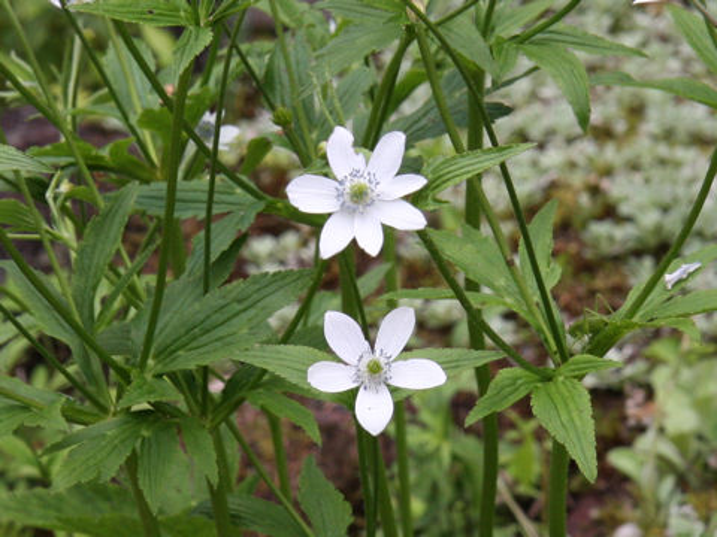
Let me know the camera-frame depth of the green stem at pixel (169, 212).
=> 14.2 in
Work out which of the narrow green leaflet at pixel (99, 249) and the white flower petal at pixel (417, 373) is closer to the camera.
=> the white flower petal
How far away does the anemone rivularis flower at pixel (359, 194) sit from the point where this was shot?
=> 12.7 in
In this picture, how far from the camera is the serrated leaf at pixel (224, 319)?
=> 15.1 in
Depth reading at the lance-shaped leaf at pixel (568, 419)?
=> 13.6 in
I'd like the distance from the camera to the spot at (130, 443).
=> 14.4 in
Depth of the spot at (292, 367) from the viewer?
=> 13.6 in
